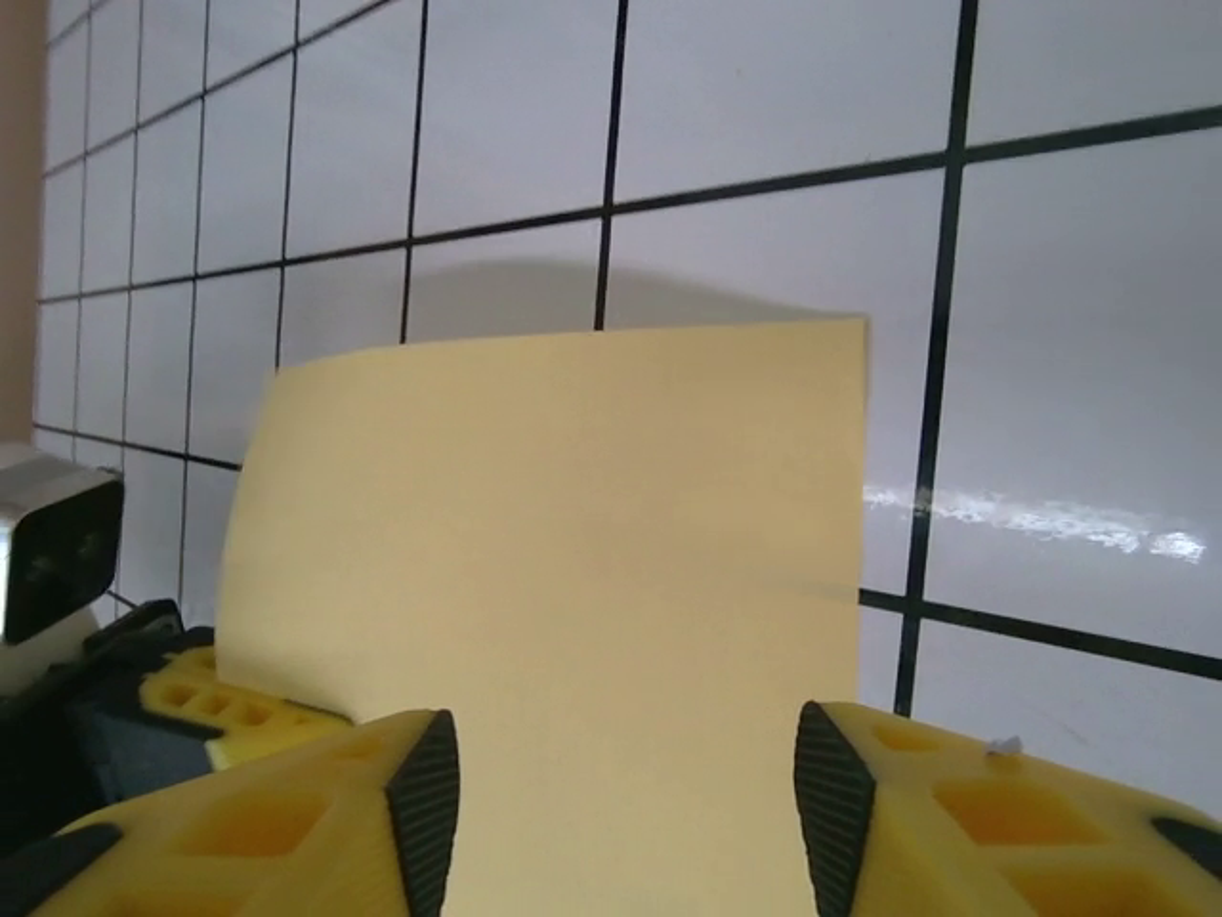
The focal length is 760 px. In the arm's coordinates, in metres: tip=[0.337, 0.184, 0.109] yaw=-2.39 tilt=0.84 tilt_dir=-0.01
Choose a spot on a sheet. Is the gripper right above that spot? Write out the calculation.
Sheet: at (573, 535)
Spot straight below the gripper: (906, 639)
Error right in the image ≈ -0.096 m
Error up in the image ≈ 0.024 m
Image right, in the arm's axes = (cos(yaw), sin(yaw)) = (cos(-2.39), sin(-2.39)) = (-0.731, -0.683)
Image up, in the arm's axes = (-sin(yaw), cos(yaw)) = (0.683, -0.731)
Move = error right * image right + error up * image up = -0.096 * (-0.731, -0.683) + 0.024 * (0.683, -0.731) = (0.087, 0.048) m
Target = tip + move = (0.337, 0.184) + (0.087, 0.048) = (0.424, 0.232) m
Length of the move = sqrt(0.087^2 + 0.048^2) = 0.099 m
Lined up (within 0.02 m)? 0.099 >= 0.02, so no
